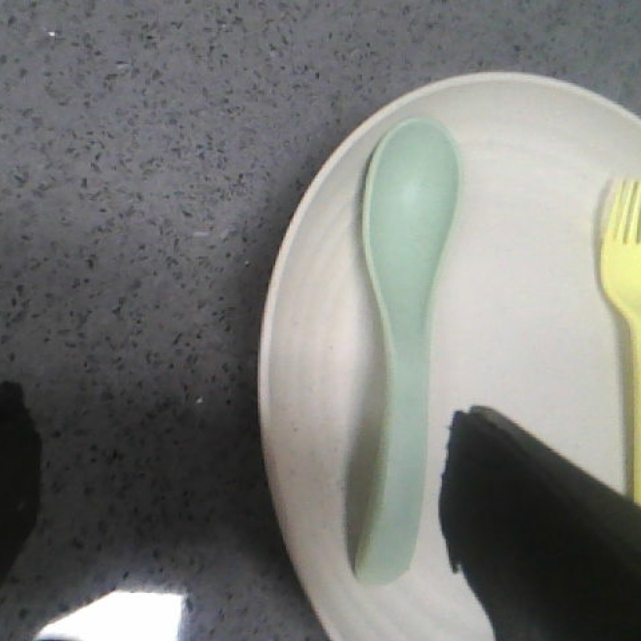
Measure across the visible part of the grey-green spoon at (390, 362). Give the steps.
True size: about 15.0 cm
Edges: (365, 581), (419, 119)
Size in the image = sqrt((419 - 365)^2 + (581 - 119)^2) = 465 px
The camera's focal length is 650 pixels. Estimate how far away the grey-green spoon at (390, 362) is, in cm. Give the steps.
Depth = focal length * true size / size in the image = 650 * 15.0 / 465 = 21.0 cm
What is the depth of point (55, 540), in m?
0.182
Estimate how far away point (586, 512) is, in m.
0.076
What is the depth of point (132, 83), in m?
0.225
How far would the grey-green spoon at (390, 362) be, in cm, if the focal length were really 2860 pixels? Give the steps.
Depth = focal length * true size / size in the image = 2860 * 15.0 / 465 = 92.3 cm
